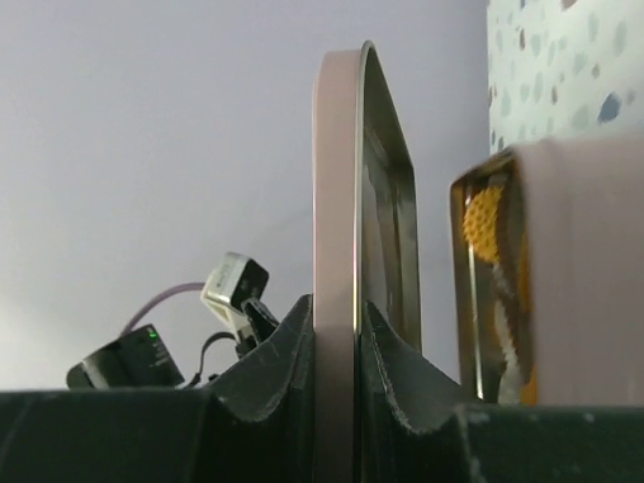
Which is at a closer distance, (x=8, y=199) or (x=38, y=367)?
(x=8, y=199)

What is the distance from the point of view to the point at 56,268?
563mm

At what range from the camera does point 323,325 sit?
0.111 m

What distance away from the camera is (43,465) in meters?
0.031

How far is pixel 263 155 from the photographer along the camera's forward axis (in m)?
0.510

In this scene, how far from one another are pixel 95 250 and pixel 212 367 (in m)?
0.183

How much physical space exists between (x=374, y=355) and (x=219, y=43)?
457 millimetres

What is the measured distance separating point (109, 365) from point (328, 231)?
0.969ft

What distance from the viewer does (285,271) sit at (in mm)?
538

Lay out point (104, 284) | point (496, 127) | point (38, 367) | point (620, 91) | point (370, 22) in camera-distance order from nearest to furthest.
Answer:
point (620, 91)
point (496, 127)
point (370, 22)
point (104, 284)
point (38, 367)

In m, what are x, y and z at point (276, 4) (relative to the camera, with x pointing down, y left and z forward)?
(-0.224, 0.042, 0.473)

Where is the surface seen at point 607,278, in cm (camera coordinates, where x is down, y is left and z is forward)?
(1.0, -7.9, 13.3)

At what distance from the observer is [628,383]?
0.136 m

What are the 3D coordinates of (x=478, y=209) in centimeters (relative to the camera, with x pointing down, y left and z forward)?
(-1.9, -9.1, 28.8)

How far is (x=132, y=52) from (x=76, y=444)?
533mm

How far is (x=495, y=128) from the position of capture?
0.414 meters

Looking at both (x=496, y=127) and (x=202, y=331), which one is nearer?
(x=496, y=127)

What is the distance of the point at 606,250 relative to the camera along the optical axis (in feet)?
0.436

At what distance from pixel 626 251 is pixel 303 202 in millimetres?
401

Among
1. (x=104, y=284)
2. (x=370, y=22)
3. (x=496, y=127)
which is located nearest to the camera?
(x=496, y=127)

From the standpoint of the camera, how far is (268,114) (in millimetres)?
499

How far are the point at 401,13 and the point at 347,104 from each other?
15.39 inches

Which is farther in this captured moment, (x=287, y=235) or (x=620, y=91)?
(x=287, y=235)
